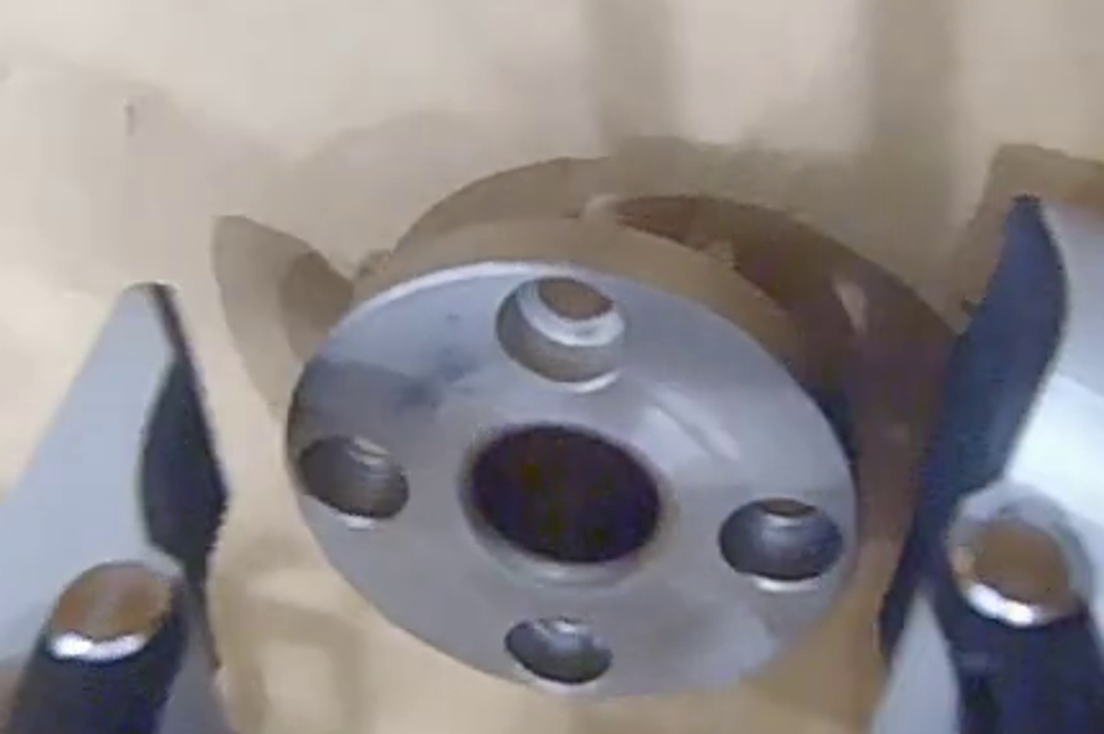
(1) Judging by the image, how wide do you think the round metal flange at (566,450) is? Answer in centimetres.
Solution: My estimate is 5.2cm.
(2) What's the distance from my viewpoint to the round metal flange at (566,450)? Answer in centimetres.
Solution: I'd estimate 11.2cm.
